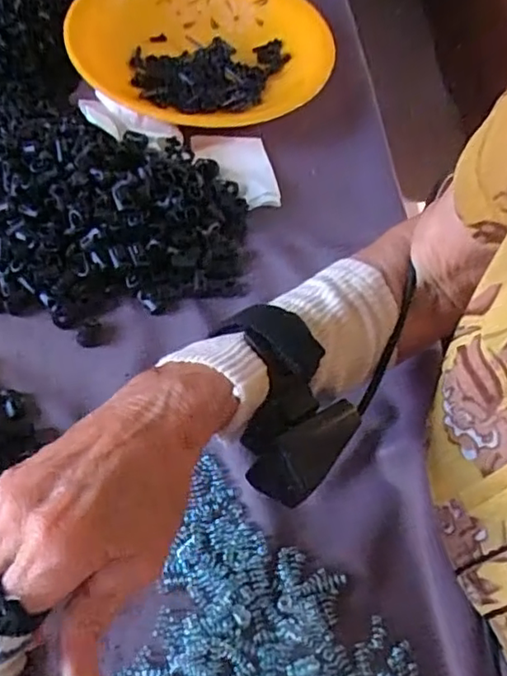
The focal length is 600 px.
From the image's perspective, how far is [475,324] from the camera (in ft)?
1.048

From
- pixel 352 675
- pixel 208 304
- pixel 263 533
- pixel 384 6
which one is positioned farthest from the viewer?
pixel 384 6

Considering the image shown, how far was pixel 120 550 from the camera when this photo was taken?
220mm

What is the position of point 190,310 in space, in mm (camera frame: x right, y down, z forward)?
(-47, -20, 442)

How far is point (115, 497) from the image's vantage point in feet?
0.723

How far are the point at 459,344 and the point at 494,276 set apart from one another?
37 millimetres

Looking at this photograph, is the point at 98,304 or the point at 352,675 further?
the point at 98,304

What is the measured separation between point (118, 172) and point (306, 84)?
210mm

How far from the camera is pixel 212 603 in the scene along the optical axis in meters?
0.329

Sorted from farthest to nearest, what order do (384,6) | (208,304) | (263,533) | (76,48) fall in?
(384,6) → (76,48) → (208,304) → (263,533)

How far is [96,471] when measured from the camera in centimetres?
22.2

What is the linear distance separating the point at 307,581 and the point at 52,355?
0.224 meters

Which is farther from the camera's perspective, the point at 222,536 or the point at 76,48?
the point at 76,48

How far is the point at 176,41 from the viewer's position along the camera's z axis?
60.9 centimetres

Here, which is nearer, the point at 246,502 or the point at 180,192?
the point at 246,502

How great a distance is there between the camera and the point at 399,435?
39.5 cm

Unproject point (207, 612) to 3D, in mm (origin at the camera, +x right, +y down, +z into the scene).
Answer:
(-26, 151, 326)

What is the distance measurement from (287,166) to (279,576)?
34.8cm

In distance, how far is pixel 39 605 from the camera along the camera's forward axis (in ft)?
0.667

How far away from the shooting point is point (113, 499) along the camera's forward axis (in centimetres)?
22.0

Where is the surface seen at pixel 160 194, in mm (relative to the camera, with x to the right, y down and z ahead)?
(-73, -110, 462)

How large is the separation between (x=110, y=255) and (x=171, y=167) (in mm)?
103

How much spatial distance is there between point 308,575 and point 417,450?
0.347 ft
